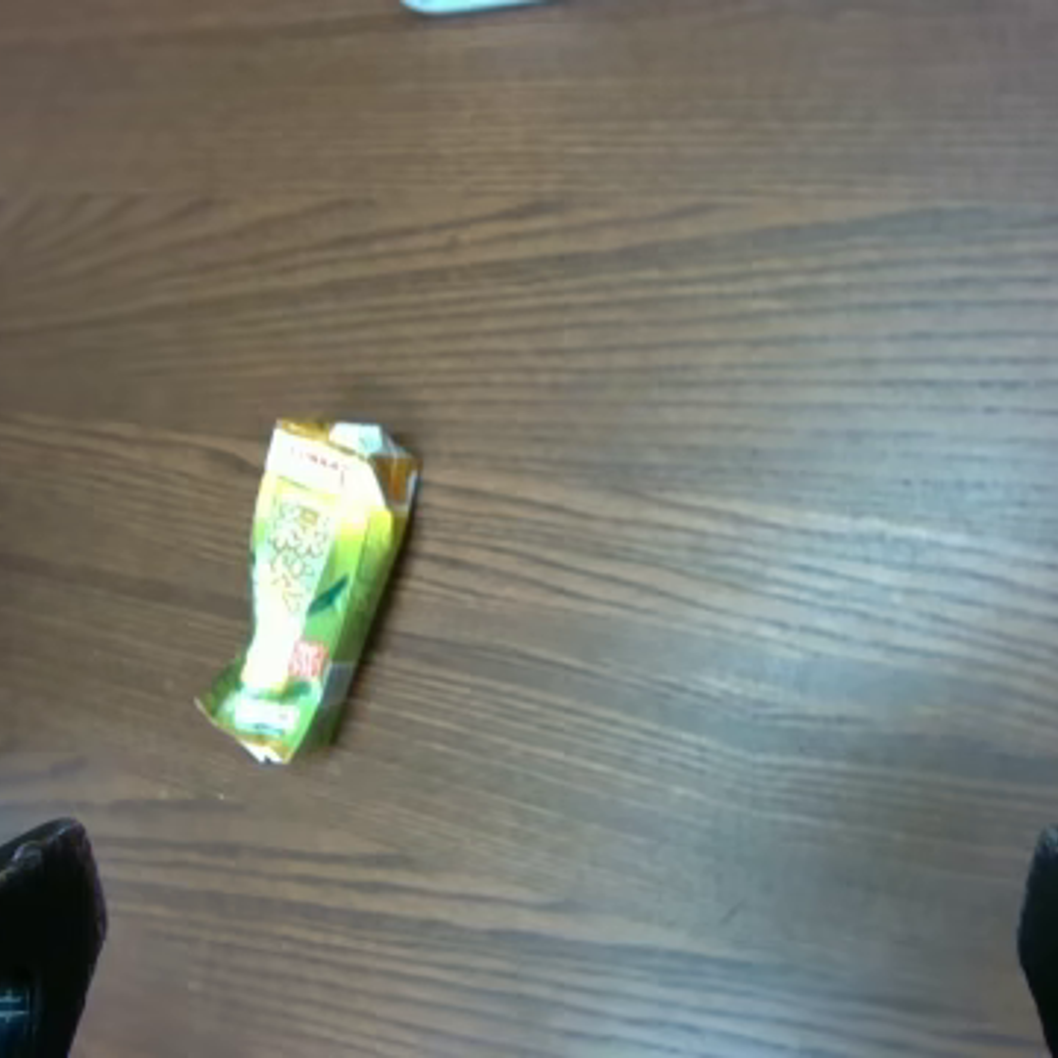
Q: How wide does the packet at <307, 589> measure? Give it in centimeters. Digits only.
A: 5.2
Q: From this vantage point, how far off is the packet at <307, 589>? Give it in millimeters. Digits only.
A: 378
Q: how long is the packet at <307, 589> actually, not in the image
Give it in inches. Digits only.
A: 5.6
